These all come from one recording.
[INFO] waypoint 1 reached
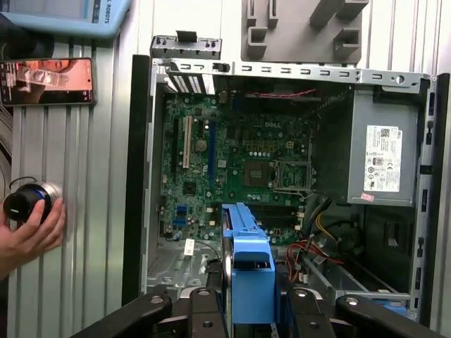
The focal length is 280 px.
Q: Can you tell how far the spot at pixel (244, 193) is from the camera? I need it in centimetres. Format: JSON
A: {"value_cm": 46.9}
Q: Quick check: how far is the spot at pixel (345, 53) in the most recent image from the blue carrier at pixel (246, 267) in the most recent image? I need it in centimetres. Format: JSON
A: {"value_cm": 44.6}
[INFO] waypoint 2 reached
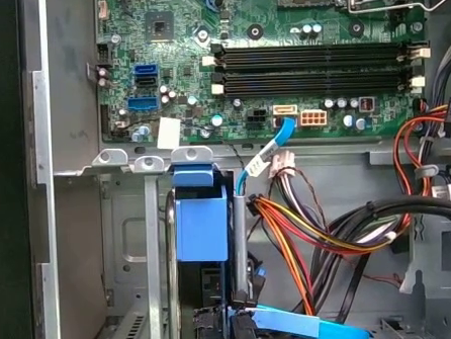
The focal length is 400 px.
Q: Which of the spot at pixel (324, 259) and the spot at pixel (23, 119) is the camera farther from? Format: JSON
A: {"value": "spot at pixel (324, 259)"}
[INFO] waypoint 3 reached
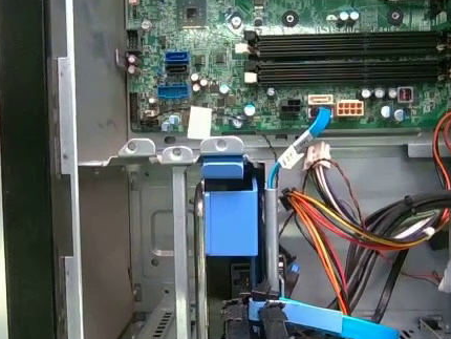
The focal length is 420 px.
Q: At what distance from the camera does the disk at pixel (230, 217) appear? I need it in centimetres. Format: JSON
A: {"value_cm": 16.8}
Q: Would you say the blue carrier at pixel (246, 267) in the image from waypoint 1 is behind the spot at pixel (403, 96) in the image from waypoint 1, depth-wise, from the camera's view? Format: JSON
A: {"value": false}
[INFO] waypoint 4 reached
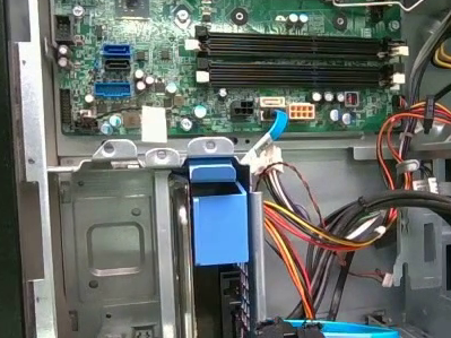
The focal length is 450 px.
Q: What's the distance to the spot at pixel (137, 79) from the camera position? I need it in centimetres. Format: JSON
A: {"value_cm": 30.2}
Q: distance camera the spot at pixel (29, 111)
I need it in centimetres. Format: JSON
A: {"value_cm": 14.9}
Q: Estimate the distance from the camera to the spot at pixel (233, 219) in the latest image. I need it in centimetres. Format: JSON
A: {"value_cm": 17.1}
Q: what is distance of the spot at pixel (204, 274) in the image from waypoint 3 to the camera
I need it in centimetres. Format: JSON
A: {"value_cm": 17.3}
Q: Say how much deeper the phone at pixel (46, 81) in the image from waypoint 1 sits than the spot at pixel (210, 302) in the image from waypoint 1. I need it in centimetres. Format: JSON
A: {"value_cm": 36.5}
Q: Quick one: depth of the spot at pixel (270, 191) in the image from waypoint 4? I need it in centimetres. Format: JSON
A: {"value_cm": 31.2}
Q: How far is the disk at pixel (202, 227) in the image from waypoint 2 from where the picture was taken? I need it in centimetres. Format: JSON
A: {"value_cm": 16.7}
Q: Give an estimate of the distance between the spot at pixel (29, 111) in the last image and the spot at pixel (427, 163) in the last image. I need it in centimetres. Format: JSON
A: {"value_cm": 26.5}
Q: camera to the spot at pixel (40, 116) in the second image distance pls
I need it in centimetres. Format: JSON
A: {"value_cm": 15.5}
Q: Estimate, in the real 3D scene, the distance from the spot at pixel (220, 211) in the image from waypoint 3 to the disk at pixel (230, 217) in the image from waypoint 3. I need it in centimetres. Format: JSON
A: {"value_cm": 0.4}
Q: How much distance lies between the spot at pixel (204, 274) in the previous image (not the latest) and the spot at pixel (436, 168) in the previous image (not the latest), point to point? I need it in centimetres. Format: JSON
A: {"value_cm": 21.0}
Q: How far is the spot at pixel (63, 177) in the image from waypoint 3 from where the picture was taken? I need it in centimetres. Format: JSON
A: {"value_cm": 16.1}
